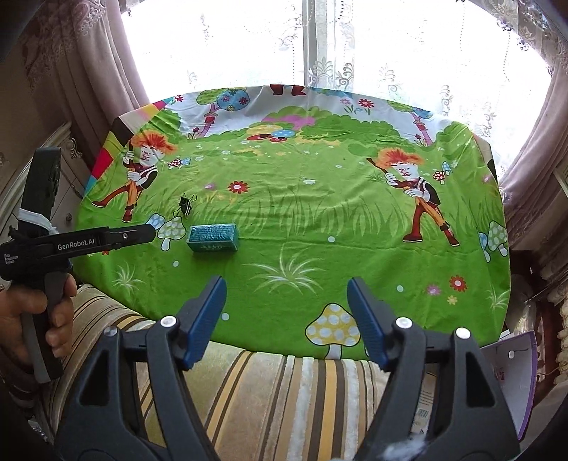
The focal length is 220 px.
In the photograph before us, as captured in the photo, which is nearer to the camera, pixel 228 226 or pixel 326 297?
pixel 326 297

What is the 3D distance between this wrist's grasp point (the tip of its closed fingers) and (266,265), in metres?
0.163

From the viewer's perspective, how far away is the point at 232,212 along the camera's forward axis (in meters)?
0.348

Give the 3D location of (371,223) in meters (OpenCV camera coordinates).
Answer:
(0.131, 0.005, 0.324)

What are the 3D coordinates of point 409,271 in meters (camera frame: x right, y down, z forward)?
(0.171, 0.072, 0.268)

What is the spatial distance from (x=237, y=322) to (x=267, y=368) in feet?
0.270

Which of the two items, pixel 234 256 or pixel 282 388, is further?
pixel 234 256

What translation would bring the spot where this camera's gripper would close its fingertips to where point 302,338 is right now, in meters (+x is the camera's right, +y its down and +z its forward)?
(0.017, 0.101, 0.098)

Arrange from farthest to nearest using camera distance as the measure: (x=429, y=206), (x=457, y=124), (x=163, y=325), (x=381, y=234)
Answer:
(x=457, y=124)
(x=429, y=206)
(x=381, y=234)
(x=163, y=325)

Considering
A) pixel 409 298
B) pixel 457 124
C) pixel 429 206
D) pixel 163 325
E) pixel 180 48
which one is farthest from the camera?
pixel 180 48

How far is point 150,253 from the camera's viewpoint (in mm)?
301

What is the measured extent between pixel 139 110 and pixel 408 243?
68.4 cm

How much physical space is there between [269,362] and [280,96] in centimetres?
62.2

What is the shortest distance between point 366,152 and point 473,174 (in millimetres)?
246

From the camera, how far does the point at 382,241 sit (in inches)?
11.90

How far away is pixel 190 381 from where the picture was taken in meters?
0.140

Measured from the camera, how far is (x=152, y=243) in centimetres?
31.2

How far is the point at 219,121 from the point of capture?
0.553 meters

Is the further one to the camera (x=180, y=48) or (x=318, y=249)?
(x=180, y=48)

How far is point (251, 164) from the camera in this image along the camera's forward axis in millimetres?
427

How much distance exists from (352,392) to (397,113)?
63.9 cm

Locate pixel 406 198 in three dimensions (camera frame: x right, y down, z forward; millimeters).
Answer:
(215, -41, 354)

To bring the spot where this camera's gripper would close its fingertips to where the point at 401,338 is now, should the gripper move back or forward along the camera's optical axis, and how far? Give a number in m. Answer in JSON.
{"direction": "back", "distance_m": 0.066}

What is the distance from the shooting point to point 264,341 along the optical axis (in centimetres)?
22.6

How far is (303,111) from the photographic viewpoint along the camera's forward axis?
54.2cm

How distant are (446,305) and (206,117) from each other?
0.698 meters

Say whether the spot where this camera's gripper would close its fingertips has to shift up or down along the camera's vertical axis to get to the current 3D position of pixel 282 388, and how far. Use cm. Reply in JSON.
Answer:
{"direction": "down", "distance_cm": 11.0}
